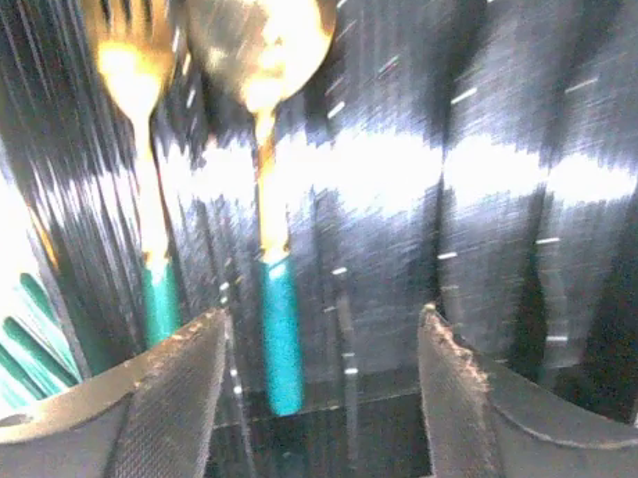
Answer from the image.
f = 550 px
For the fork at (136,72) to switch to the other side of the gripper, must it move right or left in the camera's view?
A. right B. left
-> A
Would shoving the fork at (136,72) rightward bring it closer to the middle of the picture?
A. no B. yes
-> B
